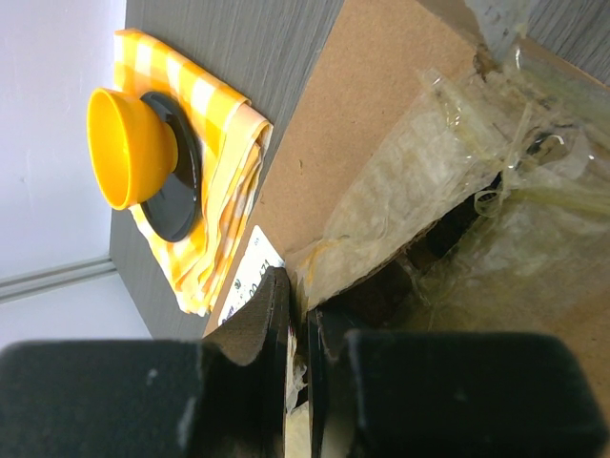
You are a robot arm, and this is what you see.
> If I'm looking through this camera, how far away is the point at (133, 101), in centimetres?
32.8cm.
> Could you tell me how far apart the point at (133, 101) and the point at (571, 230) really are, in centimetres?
34.6cm.
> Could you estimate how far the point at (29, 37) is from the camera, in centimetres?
40.9cm.
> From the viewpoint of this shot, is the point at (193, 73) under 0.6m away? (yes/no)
Yes.
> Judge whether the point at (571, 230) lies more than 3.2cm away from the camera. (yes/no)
Yes.
